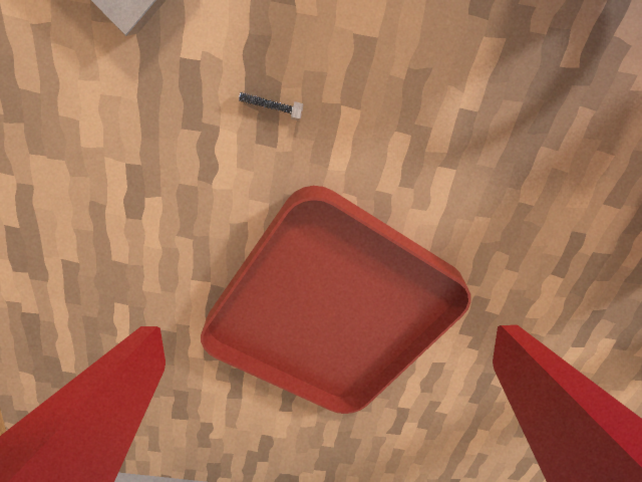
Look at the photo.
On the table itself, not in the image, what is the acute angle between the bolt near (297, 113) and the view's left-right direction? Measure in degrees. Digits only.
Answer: 14
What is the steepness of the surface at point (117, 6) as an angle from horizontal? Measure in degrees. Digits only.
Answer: 0
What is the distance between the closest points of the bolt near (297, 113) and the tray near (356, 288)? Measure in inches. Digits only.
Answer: 1.8
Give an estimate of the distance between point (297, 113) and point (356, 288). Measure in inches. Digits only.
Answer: 5.5
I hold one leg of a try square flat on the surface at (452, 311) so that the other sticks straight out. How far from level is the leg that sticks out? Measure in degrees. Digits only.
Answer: 2
